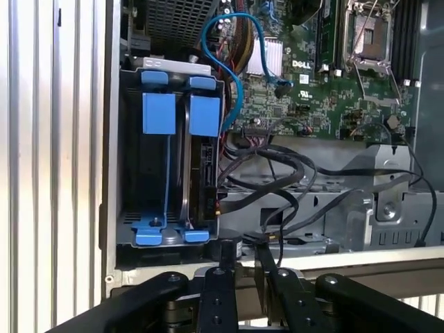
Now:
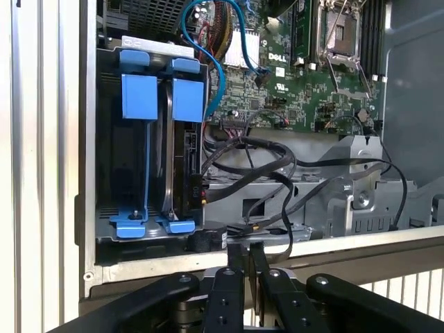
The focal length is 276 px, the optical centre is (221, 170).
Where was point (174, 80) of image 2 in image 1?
[191, 97]
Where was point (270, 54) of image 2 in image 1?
[294, 61]
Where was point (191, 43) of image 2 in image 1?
[211, 57]
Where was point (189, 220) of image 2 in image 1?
[204, 229]
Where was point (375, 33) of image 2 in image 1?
[409, 35]
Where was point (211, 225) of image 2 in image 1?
[227, 233]
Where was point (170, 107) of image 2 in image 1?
[187, 122]
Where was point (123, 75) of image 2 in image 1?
[144, 94]
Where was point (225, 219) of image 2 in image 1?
[243, 227]
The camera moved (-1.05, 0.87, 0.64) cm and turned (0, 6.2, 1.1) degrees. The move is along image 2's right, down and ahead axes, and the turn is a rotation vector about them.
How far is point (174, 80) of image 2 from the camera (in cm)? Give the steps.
Match in image 1: (191, 97)
Lens distortion: small
With the camera's turn undone = (191, 97) rotated by (0, -6.2, -1.1) degrees = (159, 97)
Disparity in y = 97 − 80 = 17 px
Pixels from centre = 97 − 170 = -73 px
Depth = (focal length × move down − pixels from centre × move ahead) ÷ disparity = (276 × 0.87 − (-73) × 0.64) ÷ 17 = (240.12 − (-46.72)) ÷ 17 = 286.84 ÷ 17 = 16.9 cm
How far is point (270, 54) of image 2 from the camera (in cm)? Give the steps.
Match in image 1: (294, 61)
Lens distortion: small
With the camera's turn undone = (294, 61) rotated by (0, -6.2, -1.1) degrees = (261, 62)
Disparity in x = 261 − 270 = -9 px, too small to triangulate
Estimated depth ≈ 34.9 cm
